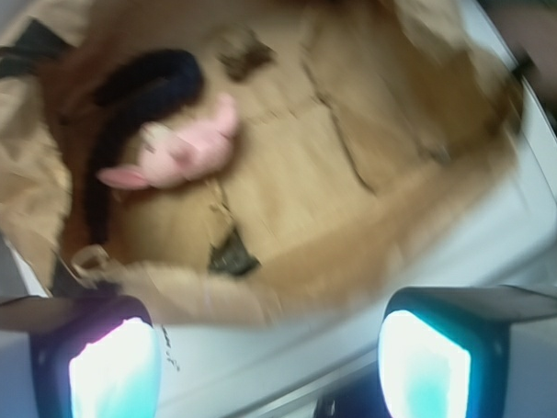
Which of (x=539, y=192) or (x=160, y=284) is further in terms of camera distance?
(x=539, y=192)

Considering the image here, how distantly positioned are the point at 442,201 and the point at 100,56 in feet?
0.775

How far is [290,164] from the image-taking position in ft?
0.784

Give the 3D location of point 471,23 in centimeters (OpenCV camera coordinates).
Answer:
(17.3, -16.6, 26.0)

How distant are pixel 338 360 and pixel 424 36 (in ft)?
0.716

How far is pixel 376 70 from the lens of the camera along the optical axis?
24.6 cm

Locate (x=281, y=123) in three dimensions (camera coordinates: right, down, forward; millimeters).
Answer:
(3, -68, 242)

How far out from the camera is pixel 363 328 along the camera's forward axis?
0.755 ft

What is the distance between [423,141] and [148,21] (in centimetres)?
22.8

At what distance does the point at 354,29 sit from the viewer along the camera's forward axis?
243 mm

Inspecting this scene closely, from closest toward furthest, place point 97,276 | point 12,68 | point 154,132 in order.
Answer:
point 97,276 → point 12,68 → point 154,132

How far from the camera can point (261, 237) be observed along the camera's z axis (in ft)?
0.756

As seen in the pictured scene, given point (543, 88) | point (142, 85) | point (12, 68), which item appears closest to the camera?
point (12, 68)

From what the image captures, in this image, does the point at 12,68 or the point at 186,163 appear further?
the point at 186,163

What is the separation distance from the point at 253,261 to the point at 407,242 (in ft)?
0.451

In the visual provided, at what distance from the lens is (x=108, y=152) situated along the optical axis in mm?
216

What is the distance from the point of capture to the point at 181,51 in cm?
22.6

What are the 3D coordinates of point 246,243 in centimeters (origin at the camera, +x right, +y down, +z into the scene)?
(-2.4, 2.6, 22.9)

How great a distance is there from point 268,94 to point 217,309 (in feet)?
0.623

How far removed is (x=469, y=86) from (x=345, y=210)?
0.377 ft

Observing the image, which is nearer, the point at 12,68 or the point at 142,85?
the point at 12,68

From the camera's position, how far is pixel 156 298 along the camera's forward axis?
0.105m

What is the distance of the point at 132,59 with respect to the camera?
22.2 cm
